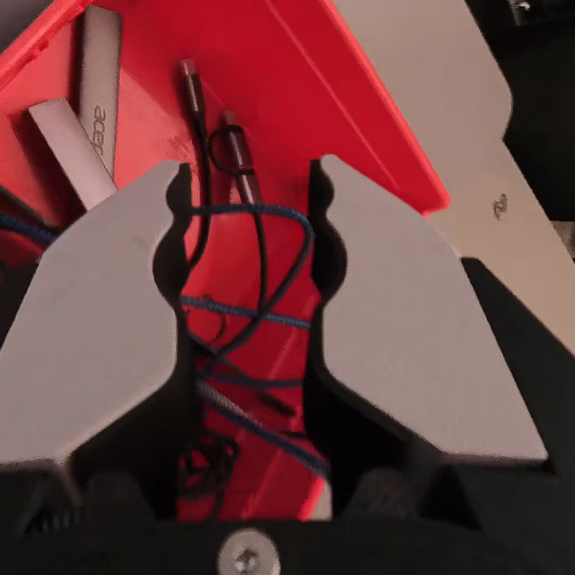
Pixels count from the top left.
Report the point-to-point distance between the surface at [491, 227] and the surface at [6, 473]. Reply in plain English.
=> ~0.629 meters
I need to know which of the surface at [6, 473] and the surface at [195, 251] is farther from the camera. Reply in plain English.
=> The surface at [195, 251] is the farther one.
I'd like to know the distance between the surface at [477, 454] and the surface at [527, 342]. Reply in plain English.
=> It comes to 0.023 meters.
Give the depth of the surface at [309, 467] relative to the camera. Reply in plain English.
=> Estimated at 0.255 meters.
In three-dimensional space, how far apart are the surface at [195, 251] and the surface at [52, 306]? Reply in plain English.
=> 0.223 meters
